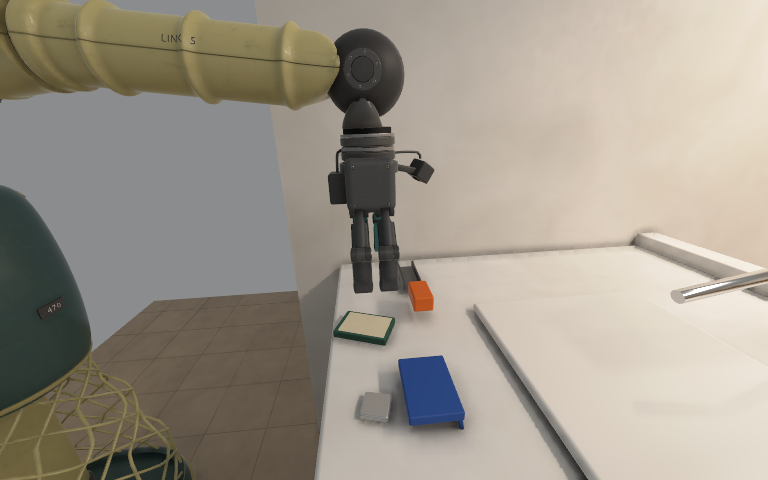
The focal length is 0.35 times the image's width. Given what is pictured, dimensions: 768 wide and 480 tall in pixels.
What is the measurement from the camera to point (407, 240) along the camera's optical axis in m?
1.090

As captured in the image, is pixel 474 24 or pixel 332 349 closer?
pixel 332 349

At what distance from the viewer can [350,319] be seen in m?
0.734

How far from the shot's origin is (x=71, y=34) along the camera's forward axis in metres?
0.272

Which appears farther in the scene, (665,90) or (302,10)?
(665,90)

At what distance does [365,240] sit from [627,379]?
561 mm

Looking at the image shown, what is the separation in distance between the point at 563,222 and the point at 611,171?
23.9cm

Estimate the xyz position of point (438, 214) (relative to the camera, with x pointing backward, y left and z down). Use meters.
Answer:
(-1.066, -0.199, -0.093)

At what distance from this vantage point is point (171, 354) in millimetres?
2001

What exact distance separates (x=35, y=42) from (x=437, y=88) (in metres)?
0.870

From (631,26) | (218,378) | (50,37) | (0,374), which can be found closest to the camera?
(50,37)

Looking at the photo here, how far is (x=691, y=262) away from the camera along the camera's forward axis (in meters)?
0.977

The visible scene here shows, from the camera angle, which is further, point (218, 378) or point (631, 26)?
point (218, 378)

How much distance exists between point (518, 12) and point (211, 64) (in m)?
0.967

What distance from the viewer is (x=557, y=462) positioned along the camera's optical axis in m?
0.422

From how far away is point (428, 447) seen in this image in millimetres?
447

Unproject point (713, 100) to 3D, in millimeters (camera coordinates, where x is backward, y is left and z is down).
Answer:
(-1015, -1145, -485)

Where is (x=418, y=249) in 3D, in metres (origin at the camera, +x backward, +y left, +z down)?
(-1.106, -0.131, 0.036)

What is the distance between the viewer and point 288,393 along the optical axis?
5.466 ft

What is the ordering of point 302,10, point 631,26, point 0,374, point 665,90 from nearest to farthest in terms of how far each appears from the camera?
1. point 0,374
2. point 302,10
3. point 631,26
4. point 665,90

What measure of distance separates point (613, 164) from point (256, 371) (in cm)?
211.3

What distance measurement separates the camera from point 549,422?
479mm

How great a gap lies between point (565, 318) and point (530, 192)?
0.527 m
